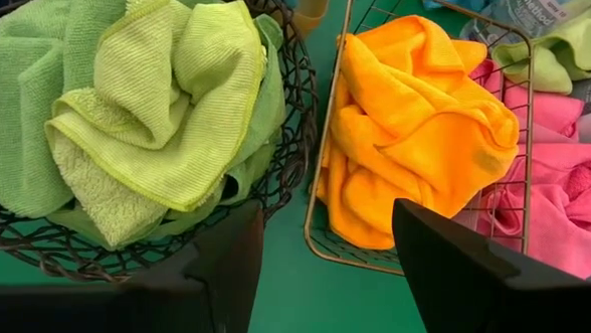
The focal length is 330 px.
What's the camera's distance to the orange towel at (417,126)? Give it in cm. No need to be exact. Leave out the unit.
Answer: 29
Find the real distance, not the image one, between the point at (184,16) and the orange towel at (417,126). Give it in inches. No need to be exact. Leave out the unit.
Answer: 8
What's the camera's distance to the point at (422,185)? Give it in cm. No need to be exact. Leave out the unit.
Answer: 33
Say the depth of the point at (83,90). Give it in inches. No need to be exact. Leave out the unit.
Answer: 9
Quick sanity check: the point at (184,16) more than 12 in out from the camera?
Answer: No.
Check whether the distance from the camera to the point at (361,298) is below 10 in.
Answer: No.
